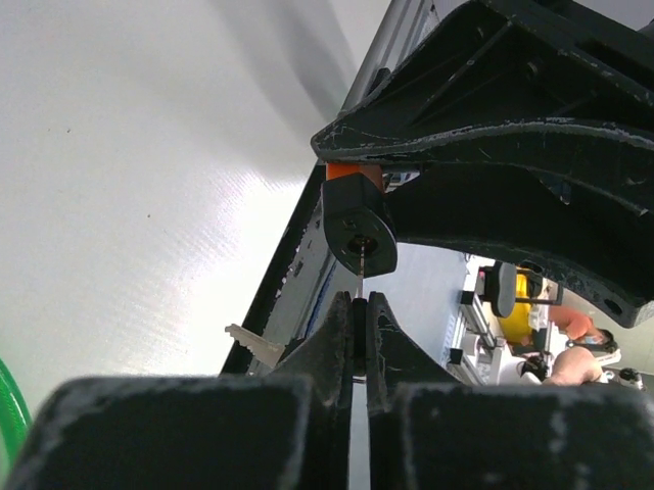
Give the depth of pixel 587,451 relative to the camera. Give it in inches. 1.2 inches
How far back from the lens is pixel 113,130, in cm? 26.5 centimeters
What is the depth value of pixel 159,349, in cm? 29.8 centimeters
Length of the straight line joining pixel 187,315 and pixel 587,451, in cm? 30.9 centimeters
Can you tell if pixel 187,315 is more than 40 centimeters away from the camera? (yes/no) no
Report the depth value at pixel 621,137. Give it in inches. 3.8 inches
